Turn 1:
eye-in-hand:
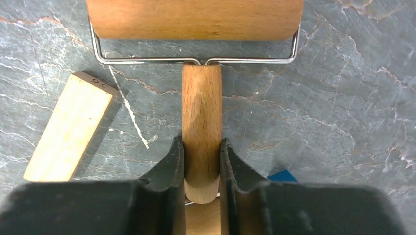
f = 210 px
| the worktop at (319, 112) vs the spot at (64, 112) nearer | the spot at (64, 112) |
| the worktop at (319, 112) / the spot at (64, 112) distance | 18 cm |
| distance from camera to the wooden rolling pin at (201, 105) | 12 cm |
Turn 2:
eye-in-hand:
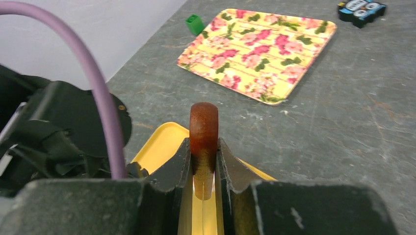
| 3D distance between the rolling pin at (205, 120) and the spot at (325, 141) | 27 cm |
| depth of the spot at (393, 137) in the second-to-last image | 19 cm |
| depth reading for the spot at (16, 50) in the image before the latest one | 12 cm |
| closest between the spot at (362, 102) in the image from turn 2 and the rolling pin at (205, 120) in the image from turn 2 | the rolling pin at (205, 120) in the image from turn 2 |
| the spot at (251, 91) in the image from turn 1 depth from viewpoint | 15 cm |
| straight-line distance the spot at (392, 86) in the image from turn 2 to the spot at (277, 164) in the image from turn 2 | 21 cm |
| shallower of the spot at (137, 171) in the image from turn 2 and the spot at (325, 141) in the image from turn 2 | the spot at (137, 171) in the image from turn 2 |
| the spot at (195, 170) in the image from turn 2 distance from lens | 12 cm |
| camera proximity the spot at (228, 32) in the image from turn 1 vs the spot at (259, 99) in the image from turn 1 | the spot at (228, 32) in the image from turn 1 |
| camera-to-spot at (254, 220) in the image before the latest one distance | 4 cm |
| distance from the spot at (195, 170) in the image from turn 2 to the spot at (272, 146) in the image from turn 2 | 25 cm |
